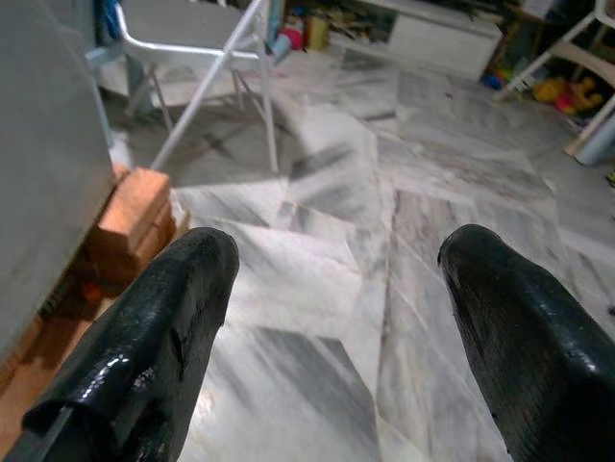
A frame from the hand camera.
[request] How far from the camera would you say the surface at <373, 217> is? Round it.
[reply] about 126 cm
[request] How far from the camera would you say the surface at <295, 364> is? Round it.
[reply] about 88 cm
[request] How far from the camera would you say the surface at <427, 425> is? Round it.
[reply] about 84 cm
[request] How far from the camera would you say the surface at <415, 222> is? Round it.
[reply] about 128 cm
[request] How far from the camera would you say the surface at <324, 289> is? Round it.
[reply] about 103 cm
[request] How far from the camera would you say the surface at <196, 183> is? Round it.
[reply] about 121 cm
